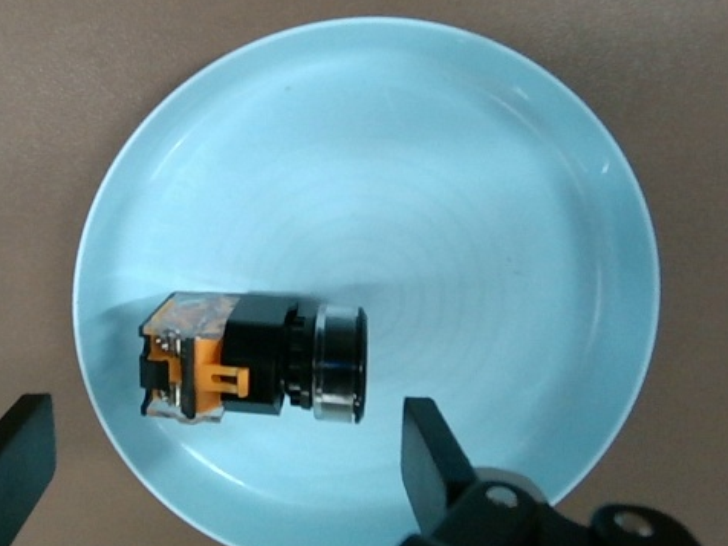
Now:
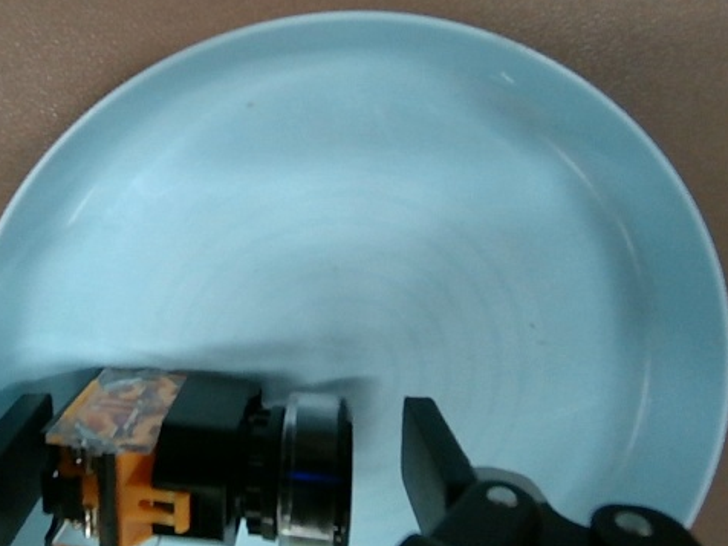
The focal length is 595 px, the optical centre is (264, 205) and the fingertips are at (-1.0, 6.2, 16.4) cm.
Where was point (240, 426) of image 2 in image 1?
[284, 324]
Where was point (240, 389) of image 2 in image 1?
[282, 302]
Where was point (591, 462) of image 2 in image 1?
[556, 367]
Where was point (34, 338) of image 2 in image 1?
[127, 267]
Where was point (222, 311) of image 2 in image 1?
[267, 247]
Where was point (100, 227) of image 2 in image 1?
[174, 183]
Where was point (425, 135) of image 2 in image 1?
[424, 113]
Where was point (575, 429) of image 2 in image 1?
[545, 340]
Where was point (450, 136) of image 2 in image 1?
[443, 114]
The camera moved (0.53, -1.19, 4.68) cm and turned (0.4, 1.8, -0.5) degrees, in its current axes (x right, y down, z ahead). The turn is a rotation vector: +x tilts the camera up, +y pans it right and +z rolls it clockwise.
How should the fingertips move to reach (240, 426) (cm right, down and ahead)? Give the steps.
Match in image 1: (284, 324)
Lens distortion: small
Without the rotation = (284, 324) rotated by (-0.4, -1.8, 0.5) degrees = (264, 328)
Disparity in y = 328 - 426 = -98 px
Pixels from centre = 328 - 205 = 123 px
Depth = (focal length * move down - pixels from centre * move ahead) / disparity = (595 * (-1.19) - 123 * 4.68) / (-98) = (-708.05 - 575.64) / (-98) = -1283.69 / (-98) = 13.1 cm
Right of the camera = (x - centre x) * depth / focal length = (240 - 264) * 13.1 / 595 = -0.5 cm
Down from the camera = (y - centre y) * depth / focal length = (426 - 205) * 13.1 / 595 = 4.9 cm
Offset = (right, down, depth) - fingertips = (-0.5, 4.9, 13.1) - (-1.0, 6.2, 16.4) = (0.5, -1.3, -3.3) cm
If I closed now, would that point be between the fingertips? maybe
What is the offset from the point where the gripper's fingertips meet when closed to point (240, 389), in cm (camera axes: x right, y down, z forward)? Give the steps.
Match in image 1: (282, 302)
Lens distortion: small
Without the rotation = (282, 302) rotated by (-0.4, -1.8, 0.5) degrees = (262, 306)
Disparity in y = 306 - 389 = -83 px
Pixels from centre = 306 - 205 = 101 px
Depth = (focal length * move down - pixels from centre * move ahead) / disparity = (595 * (-1.19) - 101 * 4.68) / (-83) = (-708.05 - 472.68) / (-83) = -1180.73 / (-83) = 14.2 cm
Right of the camera = (x - centre x) * depth / focal length = (240 - 264) * 14.2 / 595 = -0.6 cm
Down from the camera = (y - centre y) * depth / focal length = (389 - 205) * 14.2 / 595 = 4.4 cm
Offset = (right, down, depth) - fingertips = (-0.6, 4.4, 14.2) - (-1.0, 6.2, 16.4) = (0.4, -1.8, -2.2) cm
If I closed now, would that point be between the fingertips? no
